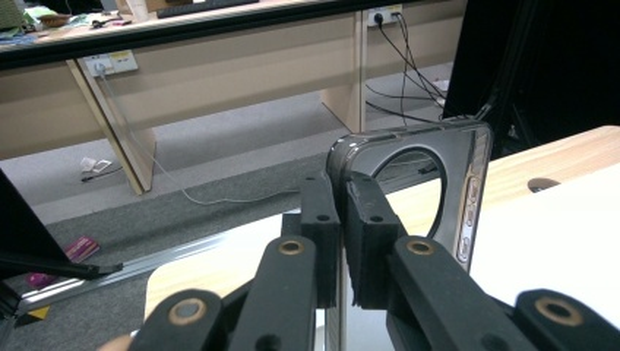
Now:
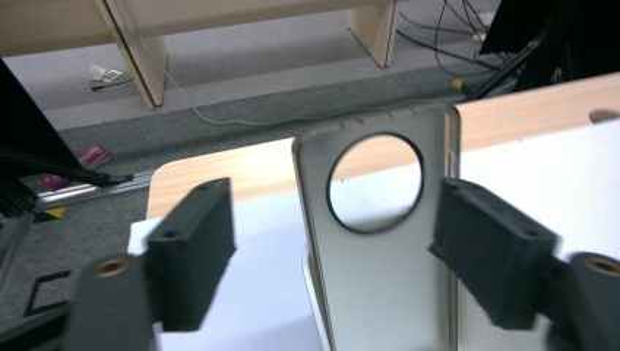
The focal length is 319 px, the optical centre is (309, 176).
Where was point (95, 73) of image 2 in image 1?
[86, 165]
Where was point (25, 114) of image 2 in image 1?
[17, 217]
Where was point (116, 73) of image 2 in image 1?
[106, 163]
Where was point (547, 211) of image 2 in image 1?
[500, 279]
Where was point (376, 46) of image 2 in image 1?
[349, 117]
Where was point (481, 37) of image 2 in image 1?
[440, 102]
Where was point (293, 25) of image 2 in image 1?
[272, 105]
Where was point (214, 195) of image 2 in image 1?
on the gripper
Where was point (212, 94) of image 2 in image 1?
[200, 175]
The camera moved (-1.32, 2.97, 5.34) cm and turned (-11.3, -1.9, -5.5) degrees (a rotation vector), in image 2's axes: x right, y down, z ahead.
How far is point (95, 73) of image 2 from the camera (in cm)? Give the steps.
Same point in image 1: (86, 165)
Lens distortion: small
Corrected for the turn = (86, 165) rotated by (11.3, 1.9, 5.5) degrees = (99, 80)
Disparity in y = 80 - 73 = 7 px, too small to triangulate
Depth ~ 178.9 cm
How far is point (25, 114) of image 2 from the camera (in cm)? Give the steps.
Same point in image 1: (17, 217)
Lens distortion: small
Corrected for the turn = (17, 217) rotated by (11.3, 1.9, 5.5) degrees = (36, 127)
Disparity in y = 127 - 114 = 13 px
Pixels from centre = 127 - 176 = -49 px
Depth = (focal length * move down - pixels from centre * move ahead) / disparity = (319 * 2.97 - (-49) * 5.34) / 13 = (947.43 - (-261.66)) / 13 = 1209.09 / 13 = 93.0 cm
